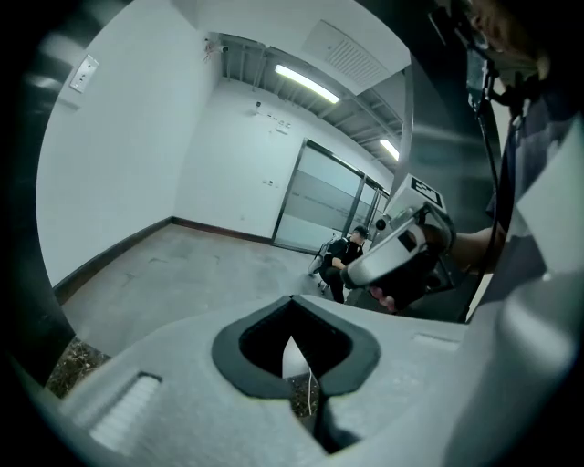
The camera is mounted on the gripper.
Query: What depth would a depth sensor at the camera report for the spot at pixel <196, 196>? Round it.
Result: approximately 8 feet
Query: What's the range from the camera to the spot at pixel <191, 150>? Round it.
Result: approximately 7 feet
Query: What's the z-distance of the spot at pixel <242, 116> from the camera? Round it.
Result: approximately 7 feet
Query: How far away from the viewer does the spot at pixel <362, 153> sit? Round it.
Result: approximately 11 feet
